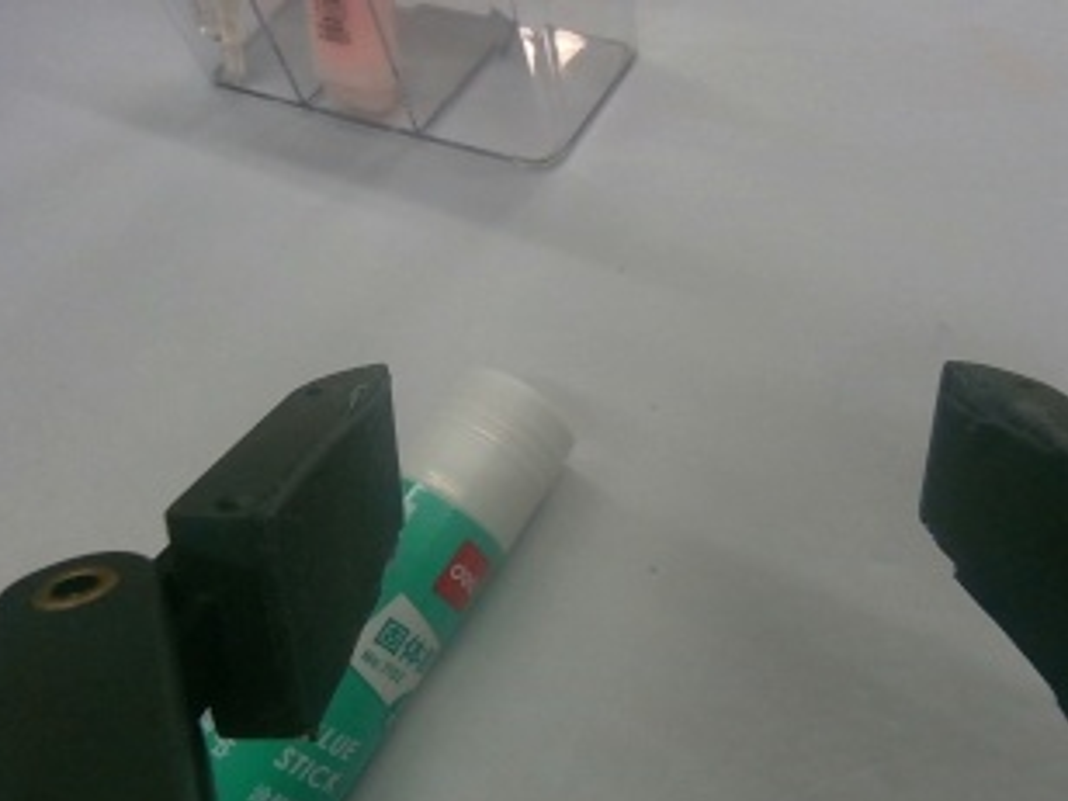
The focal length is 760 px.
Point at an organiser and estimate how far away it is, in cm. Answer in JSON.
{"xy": [483, 78], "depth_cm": 18.3}
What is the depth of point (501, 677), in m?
0.134
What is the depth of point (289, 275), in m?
0.190
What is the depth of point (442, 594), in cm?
12.4
